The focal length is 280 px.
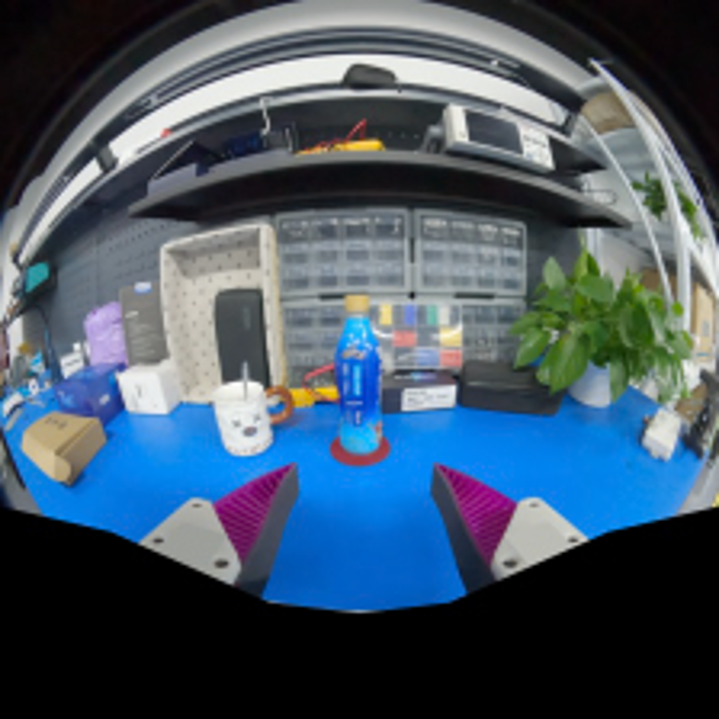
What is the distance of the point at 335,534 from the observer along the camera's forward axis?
0.256m

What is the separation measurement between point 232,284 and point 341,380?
363mm

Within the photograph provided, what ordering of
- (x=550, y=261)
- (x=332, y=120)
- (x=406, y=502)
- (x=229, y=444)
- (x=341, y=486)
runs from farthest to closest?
(x=332, y=120), (x=550, y=261), (x=229, y=444), (x=341, y=486), (x=406, y=502)

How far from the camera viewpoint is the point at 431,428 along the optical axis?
45.1 centimetres

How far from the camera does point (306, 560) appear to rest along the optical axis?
22.1cm

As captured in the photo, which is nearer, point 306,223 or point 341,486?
point 341,486

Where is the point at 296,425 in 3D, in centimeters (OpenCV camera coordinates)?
(-11.1, 11.7, 46.8)

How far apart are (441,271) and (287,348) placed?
0.374m

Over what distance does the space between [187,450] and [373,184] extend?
62.3 cm

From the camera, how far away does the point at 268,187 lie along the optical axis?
0.483 metres

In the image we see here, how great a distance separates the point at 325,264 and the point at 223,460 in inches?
16.46

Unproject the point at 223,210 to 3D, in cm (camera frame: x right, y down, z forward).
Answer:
(-37.2, -39.8, 61.0)

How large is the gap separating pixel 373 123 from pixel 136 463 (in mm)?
878

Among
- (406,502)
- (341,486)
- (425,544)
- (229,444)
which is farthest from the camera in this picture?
(229,444)

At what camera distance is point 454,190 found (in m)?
0.527

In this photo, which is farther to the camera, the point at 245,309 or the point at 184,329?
the point at 184,329

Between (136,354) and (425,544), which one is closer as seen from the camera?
(425,544)

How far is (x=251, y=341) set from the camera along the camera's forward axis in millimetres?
504

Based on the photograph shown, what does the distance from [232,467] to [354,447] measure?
7.16 inches

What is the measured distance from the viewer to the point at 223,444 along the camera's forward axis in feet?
1.316

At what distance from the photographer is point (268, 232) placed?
17.95 inches

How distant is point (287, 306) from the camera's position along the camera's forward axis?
0.578m

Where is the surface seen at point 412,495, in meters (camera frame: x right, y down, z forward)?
(0.063, 0.169, 0.310)
